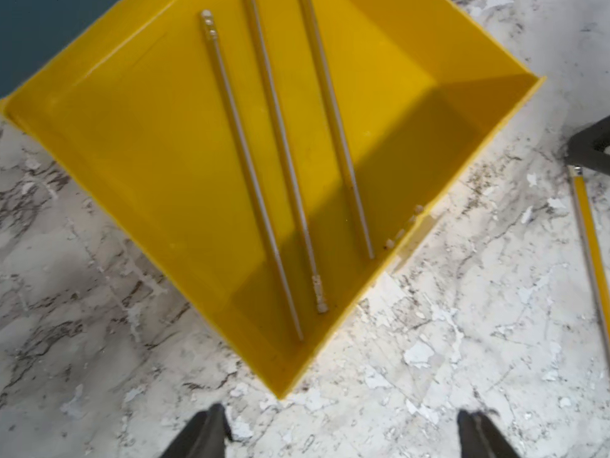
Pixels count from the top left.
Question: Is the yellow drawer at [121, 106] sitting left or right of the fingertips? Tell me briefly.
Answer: Should be left.

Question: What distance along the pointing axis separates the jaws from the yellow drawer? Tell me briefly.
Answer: Still 0.178 m.

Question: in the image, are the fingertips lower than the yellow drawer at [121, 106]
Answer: Yes.

